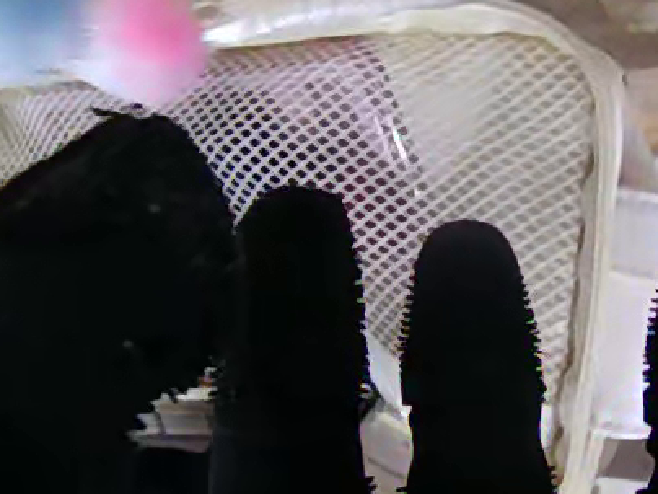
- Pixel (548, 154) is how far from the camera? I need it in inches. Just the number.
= 7
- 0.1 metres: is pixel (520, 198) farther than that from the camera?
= yes
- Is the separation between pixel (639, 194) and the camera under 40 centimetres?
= yes
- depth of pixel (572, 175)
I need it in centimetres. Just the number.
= 18
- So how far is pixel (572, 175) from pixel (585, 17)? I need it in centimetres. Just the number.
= 6
